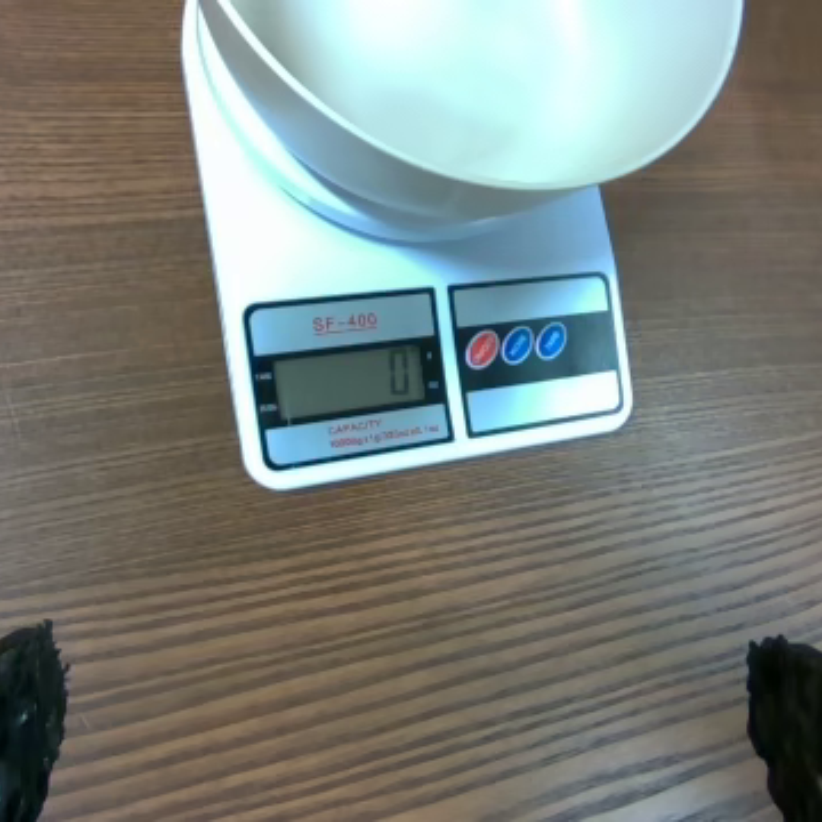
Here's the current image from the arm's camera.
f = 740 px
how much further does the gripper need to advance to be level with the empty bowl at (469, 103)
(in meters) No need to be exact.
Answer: Approximately 0.21 meters.
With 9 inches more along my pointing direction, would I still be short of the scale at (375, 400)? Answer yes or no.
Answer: no
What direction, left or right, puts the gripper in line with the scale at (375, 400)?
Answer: From what I can see, left.
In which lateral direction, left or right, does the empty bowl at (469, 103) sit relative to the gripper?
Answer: The answer is right.
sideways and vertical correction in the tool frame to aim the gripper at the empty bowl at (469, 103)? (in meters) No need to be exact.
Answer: It's 0.02 meters to the right and 0.06 meters up in the gripper's frame.
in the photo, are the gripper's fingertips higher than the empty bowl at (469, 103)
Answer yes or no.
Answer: No.
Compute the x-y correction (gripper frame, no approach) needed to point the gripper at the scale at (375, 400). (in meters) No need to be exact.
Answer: In gripper coordinates, pointing the fingers straight at the scale at (375, 400) calls for a shift of 0.02 meters to the left and 0.04 meters down.
